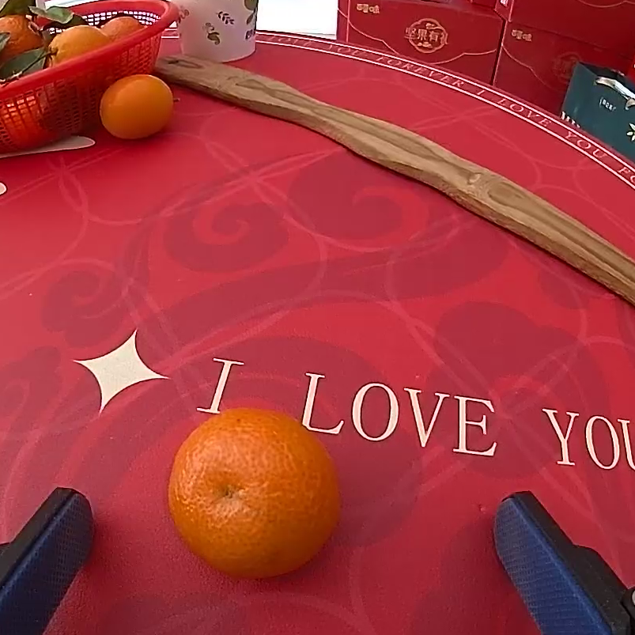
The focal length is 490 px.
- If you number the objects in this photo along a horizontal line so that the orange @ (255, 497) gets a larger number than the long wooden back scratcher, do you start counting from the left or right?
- Right
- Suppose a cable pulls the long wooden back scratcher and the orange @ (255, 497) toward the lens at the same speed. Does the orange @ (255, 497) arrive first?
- Yes
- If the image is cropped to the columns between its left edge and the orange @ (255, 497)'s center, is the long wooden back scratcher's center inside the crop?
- No
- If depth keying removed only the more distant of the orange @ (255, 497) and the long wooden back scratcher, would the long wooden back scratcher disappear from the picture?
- Yes
